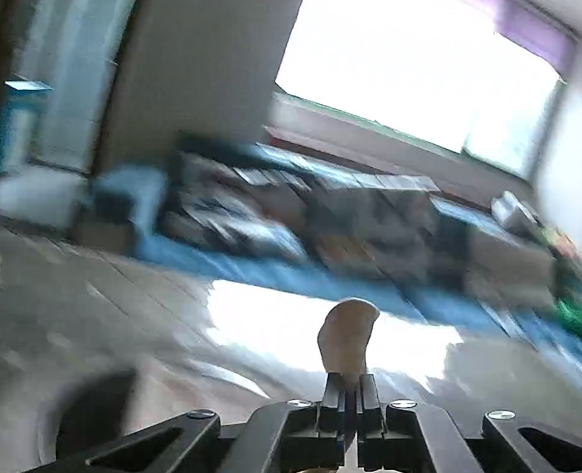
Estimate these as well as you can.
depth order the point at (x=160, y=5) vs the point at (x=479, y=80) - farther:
The point at (x=479, y=80)
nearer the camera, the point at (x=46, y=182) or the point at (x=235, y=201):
The point at (x=235, y=201)
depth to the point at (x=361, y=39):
281cm
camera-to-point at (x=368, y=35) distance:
281cm
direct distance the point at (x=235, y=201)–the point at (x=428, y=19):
200cm
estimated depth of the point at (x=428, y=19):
278cm
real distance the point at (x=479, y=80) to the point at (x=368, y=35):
89cm
